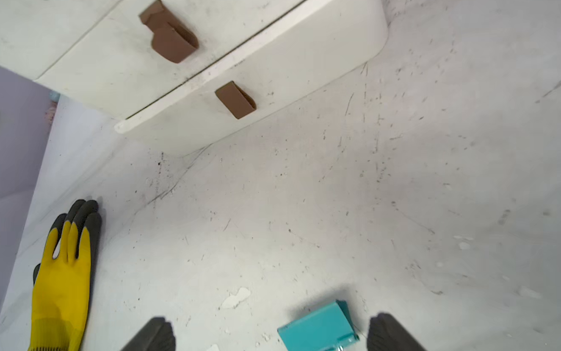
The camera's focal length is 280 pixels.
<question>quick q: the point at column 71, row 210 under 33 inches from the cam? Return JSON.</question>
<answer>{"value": true}</answer>
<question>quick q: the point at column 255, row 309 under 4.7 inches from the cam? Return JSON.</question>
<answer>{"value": false}</answer>
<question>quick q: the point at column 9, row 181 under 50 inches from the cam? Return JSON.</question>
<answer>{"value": true}</answer>
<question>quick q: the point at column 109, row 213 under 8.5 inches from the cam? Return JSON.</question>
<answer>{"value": false}</answer>
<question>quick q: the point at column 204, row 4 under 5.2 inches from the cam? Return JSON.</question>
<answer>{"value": false}</answer>
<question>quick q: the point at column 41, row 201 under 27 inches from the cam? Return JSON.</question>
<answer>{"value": true}</answer>
